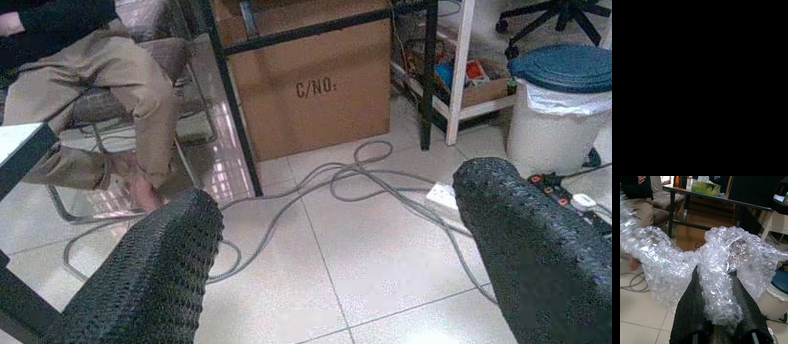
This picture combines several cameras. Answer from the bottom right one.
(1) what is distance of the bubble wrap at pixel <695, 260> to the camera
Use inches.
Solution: 4.6 inches
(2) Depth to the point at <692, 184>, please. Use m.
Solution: 0.879 meters
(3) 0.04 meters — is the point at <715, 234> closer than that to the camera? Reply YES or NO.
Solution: NO
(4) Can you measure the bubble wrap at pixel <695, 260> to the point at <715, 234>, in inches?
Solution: 1.1 inches
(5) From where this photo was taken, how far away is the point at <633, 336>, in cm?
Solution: 80.4 centimeters
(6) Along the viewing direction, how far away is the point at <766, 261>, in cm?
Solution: 11.7 centimeters
